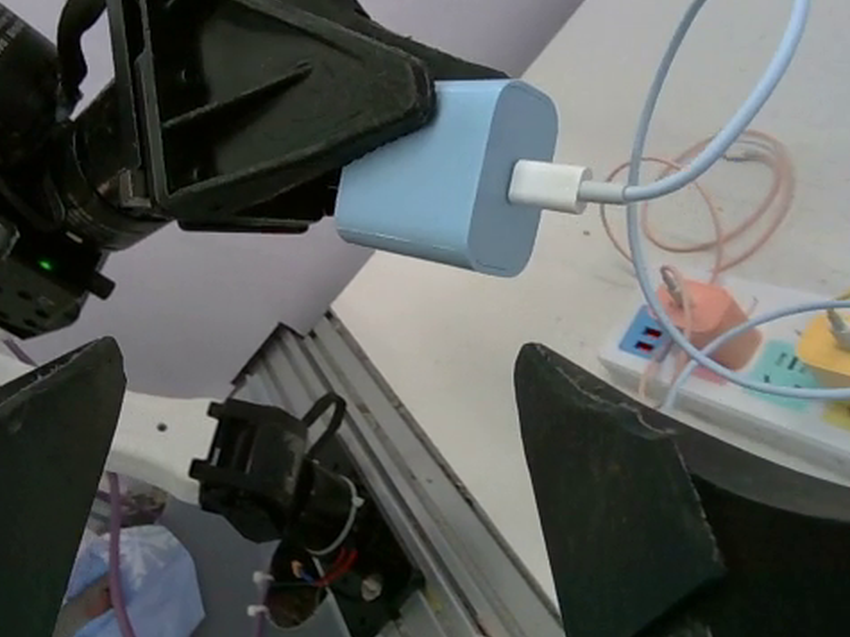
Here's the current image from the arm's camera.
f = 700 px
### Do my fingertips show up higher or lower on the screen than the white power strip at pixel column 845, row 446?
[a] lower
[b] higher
b

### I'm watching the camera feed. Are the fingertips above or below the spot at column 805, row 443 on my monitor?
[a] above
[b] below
a

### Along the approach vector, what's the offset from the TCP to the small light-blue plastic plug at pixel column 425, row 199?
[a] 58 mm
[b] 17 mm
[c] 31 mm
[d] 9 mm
c

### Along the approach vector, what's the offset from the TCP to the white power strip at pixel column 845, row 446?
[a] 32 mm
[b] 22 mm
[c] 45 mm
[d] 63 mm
d

